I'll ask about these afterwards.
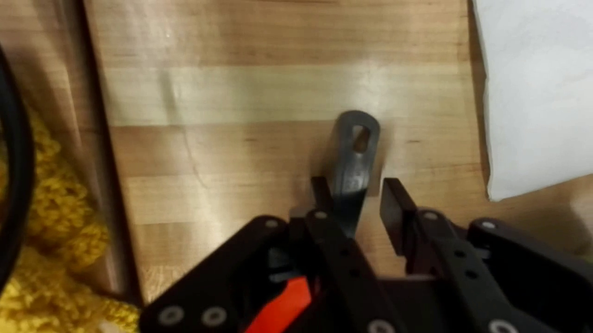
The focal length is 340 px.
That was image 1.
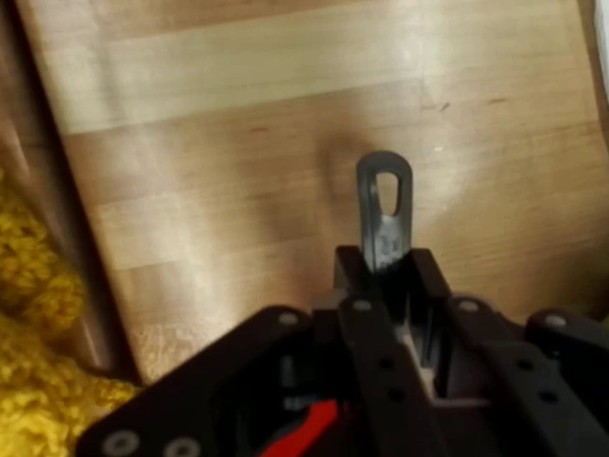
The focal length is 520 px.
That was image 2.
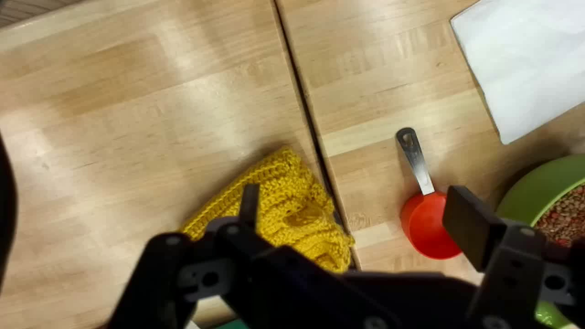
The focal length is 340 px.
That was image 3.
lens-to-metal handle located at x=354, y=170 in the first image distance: 6.5 inches
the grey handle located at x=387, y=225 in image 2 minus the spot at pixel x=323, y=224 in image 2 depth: -1.5 inches
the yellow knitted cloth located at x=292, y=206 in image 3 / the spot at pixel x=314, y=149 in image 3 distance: 2.9 inches
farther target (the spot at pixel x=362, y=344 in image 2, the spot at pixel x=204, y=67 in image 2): the spot at pixel x=204, y=67 in image 2
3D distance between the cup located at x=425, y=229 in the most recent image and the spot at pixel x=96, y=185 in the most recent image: 14.9 inches
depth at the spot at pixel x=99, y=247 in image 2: 7.3 inches
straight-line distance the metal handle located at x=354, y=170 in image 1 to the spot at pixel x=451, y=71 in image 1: 2.7 inches
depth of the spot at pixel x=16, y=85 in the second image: 6.4 inches
